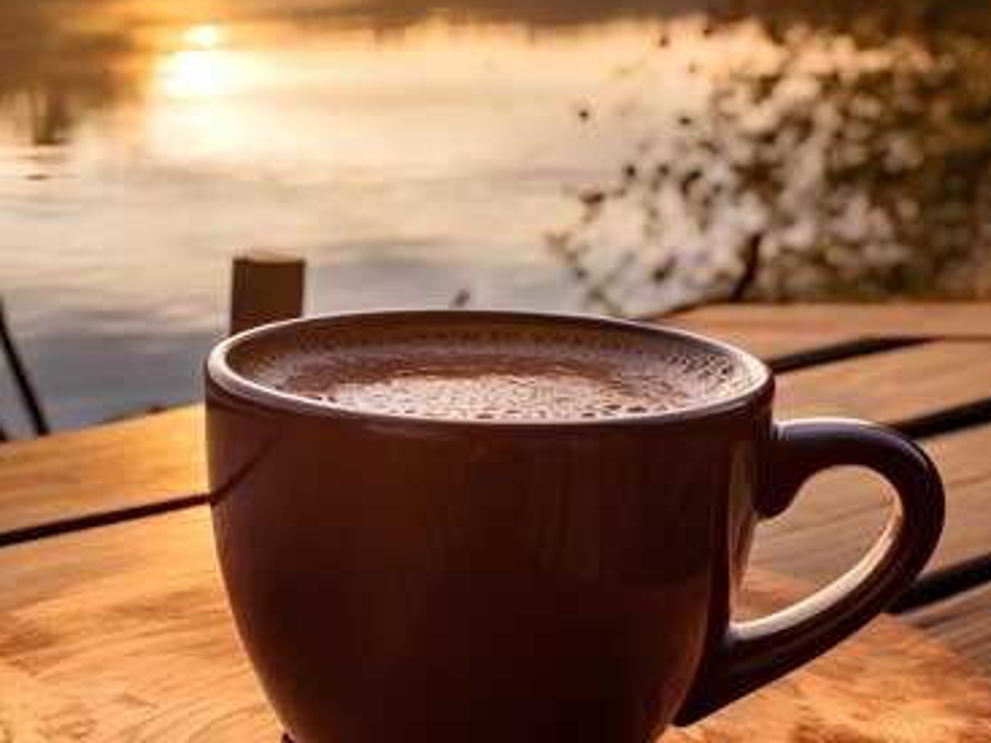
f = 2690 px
Q: How far into the scene is the coffee foam, counting from the camera? Give it in meters. No need to be exact.
A: Maybe 0.48 meters.
Q: From where this photo was taken, how far away is the brown ceramic mug? Give it in meters. No need to be exact.
A: Maybe 0.41 meters.
Q: So is the mug handle further from the camera than 0.82 meters, would you say? True or false?
A: False
Q: Distance between the brown ceramic mug near 514,544 and the surface at 301,606 please
Give it in meters. No need to be exact.
A: 0.04 meters
